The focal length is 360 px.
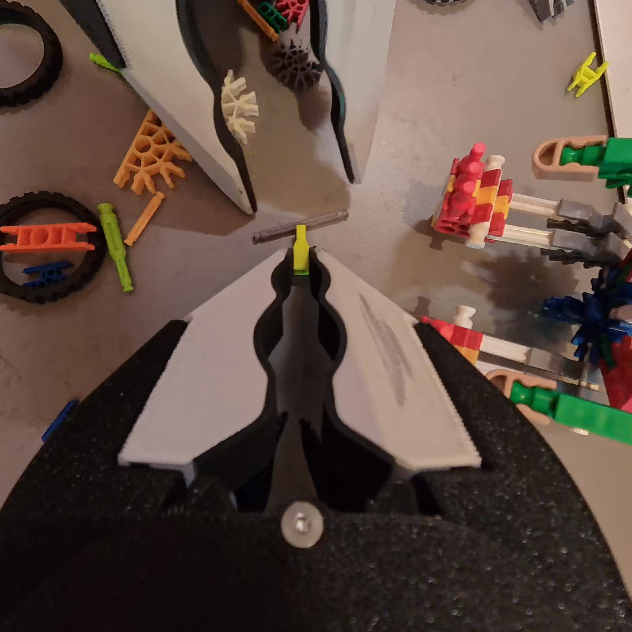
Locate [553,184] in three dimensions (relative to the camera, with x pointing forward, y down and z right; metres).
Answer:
(0.163, -0.060, 0.107)

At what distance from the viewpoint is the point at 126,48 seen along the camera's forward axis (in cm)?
9.5

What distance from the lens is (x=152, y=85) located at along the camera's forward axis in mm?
103

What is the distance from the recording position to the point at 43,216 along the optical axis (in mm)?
145

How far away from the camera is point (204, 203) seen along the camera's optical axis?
15.1 cm

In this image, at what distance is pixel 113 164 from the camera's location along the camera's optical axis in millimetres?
148

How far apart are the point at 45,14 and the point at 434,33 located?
0.18 meters

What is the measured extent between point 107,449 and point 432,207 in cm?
14.7

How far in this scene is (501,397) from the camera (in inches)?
3.09

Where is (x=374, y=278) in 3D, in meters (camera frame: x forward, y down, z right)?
(0.155, -0.017, 0.025)

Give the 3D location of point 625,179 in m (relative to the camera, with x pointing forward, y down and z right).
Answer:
(0.096, -0.037, 0.082)

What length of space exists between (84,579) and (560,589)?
0.06 metres

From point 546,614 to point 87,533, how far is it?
2.43 inches

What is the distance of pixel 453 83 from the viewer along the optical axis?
163 mm

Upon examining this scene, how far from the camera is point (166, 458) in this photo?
0.07 metres

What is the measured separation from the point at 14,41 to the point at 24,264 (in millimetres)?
100

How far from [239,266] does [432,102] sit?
0.12m

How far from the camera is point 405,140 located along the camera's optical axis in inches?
6.29
